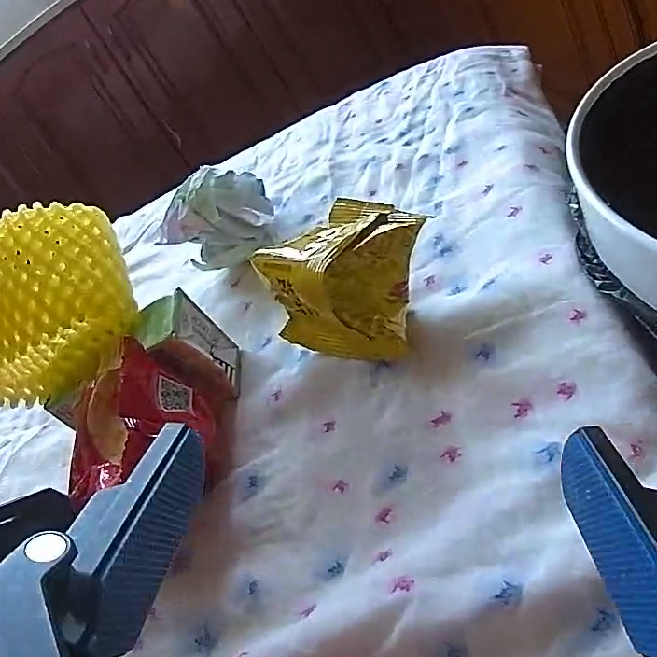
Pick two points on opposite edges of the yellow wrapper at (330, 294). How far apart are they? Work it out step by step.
Actual span ≈ 6.3 cm
Endpoints: (323, 352), (344, 199)
Span in pixels = √((344 - 323)² + (352 - 199)²) = 154 px
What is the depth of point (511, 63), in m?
0.389
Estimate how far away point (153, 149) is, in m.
1.441
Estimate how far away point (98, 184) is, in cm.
142.9
